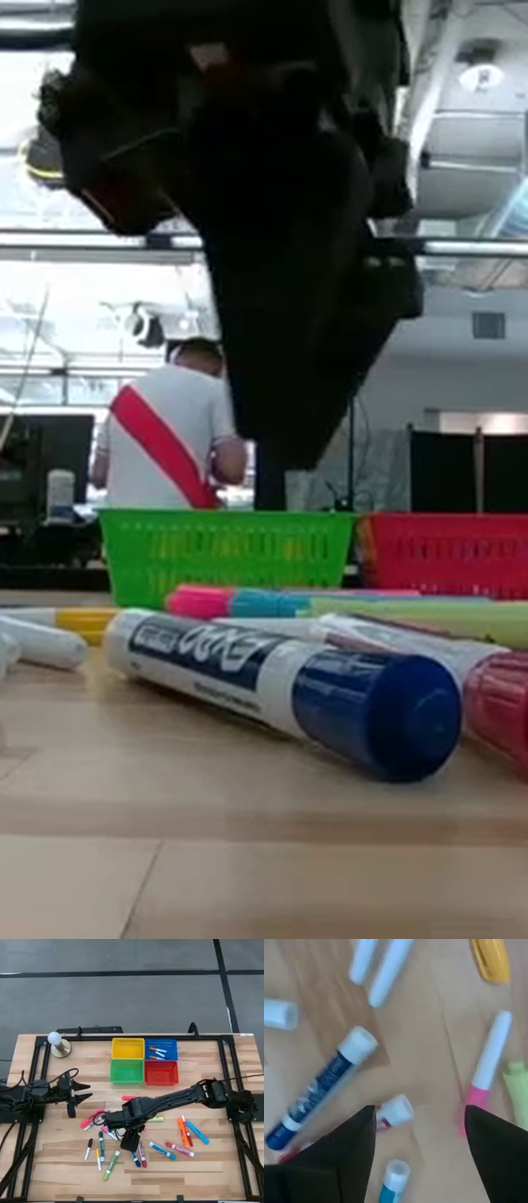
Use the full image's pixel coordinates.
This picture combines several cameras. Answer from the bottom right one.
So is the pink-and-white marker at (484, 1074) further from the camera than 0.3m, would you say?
No
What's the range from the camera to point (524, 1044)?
15.5cm
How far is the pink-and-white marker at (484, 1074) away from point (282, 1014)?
13.5cm
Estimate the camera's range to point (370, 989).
15.5cm
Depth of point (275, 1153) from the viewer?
20.3cm
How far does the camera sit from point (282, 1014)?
15.0cm
